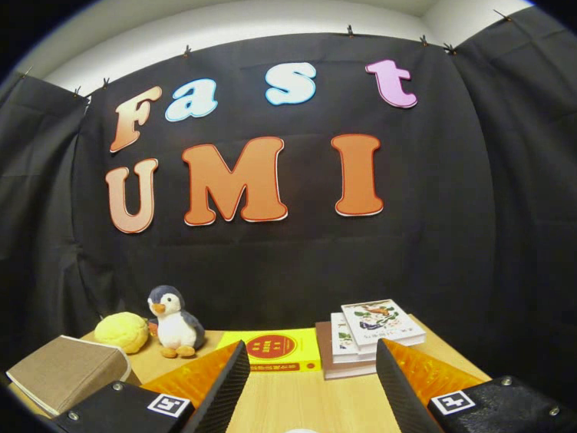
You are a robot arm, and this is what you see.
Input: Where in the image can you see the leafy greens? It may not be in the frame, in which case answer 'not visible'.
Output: not visible
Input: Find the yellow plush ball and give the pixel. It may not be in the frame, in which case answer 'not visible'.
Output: <122, 332>
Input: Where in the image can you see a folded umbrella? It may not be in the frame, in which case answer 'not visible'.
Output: not visible
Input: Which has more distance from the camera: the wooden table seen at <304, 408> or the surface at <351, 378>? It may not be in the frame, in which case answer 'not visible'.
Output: the surface at <351, 378>
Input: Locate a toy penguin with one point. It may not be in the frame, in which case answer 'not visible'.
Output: <173, 323>
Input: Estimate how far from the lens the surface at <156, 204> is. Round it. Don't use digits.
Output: eighty-eight centimetres
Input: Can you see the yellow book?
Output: yes
